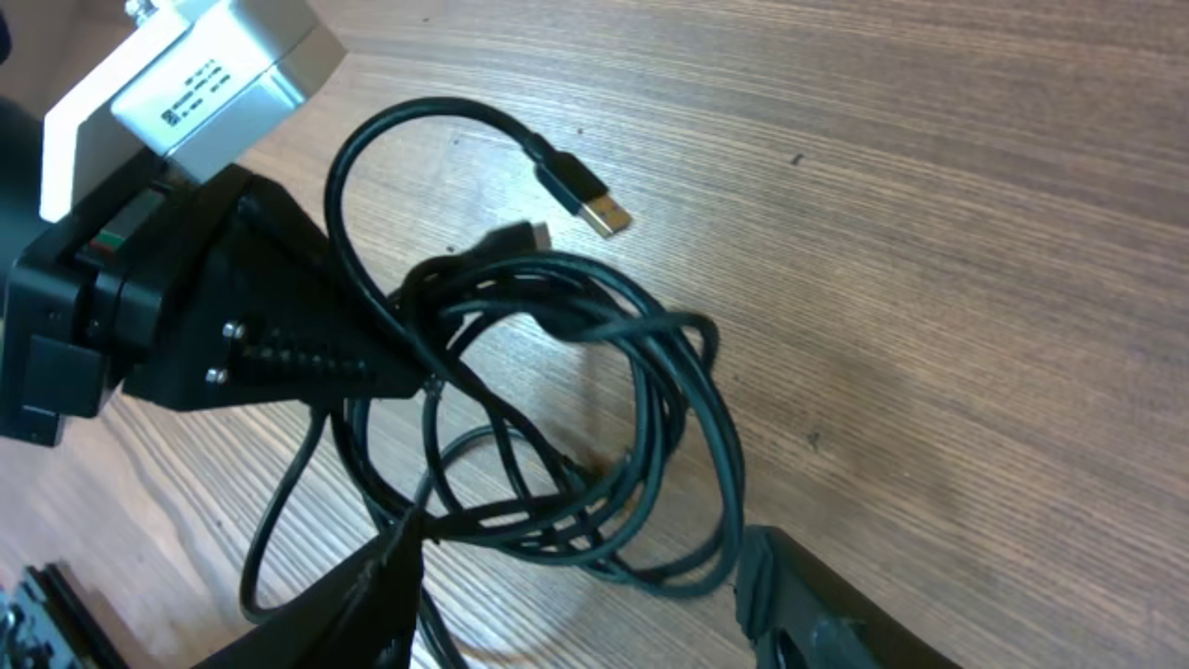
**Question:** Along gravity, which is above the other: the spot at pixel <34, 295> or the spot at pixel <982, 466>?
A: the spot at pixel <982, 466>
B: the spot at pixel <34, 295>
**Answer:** B

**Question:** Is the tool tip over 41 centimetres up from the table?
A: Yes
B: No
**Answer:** B

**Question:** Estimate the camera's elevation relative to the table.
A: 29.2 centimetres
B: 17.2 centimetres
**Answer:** A

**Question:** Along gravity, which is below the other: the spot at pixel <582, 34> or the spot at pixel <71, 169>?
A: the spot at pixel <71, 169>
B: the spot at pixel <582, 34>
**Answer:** B

